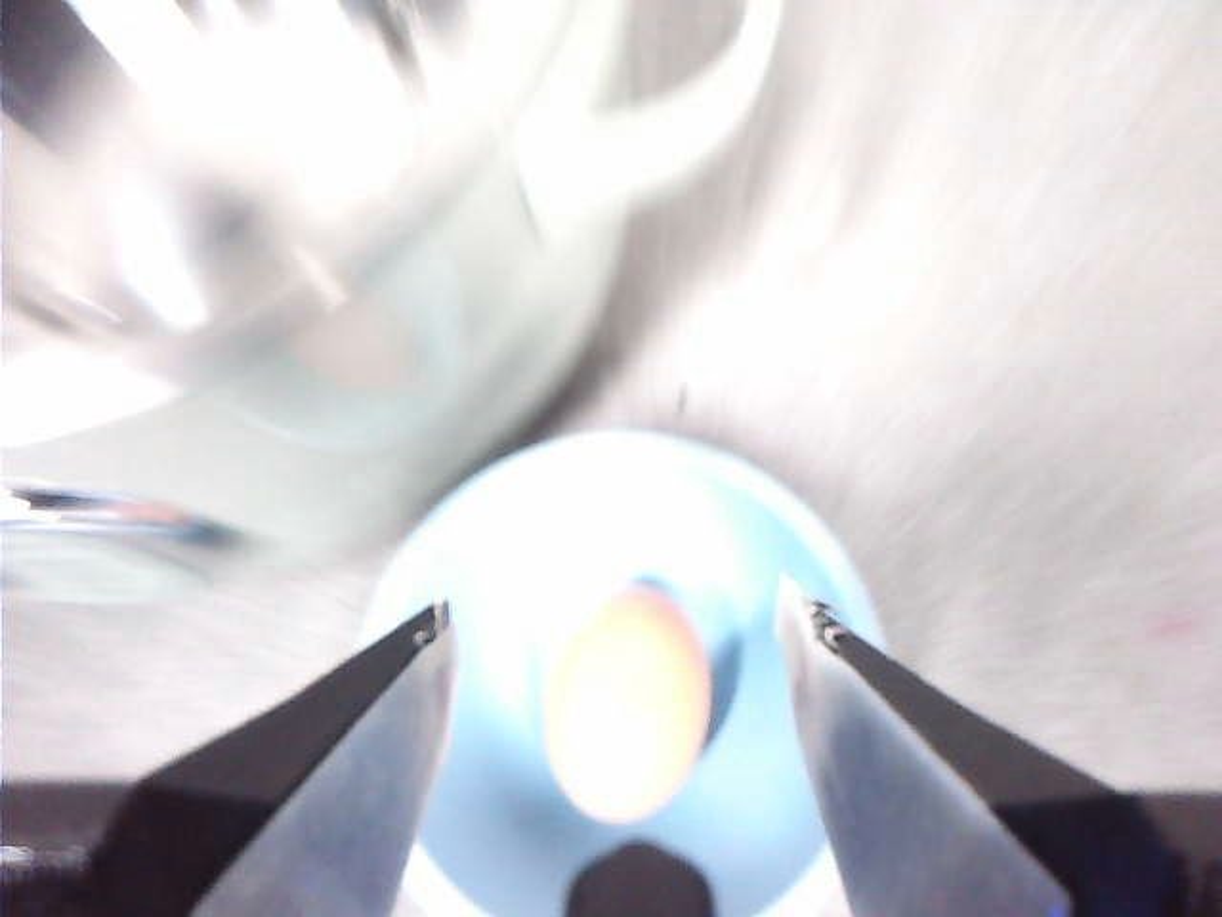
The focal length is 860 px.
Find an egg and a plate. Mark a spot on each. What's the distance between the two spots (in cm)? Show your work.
Egg: pixel (631, 703), depth ≈ 21.2 cm
Plate: pixel (478, 554), depth ≈ 22.0 cm
Offset in the image plane ≈ 5.3 cm
Depth offset = 22.0 - 21.2 = 0.8 cm
Straight-line distance = √(offset in the image plane² + depth offset²) = √(5.3² + 0.8²) = 5.4 cm
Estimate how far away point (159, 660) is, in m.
0.253
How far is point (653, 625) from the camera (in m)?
0.218
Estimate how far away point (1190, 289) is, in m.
0.280
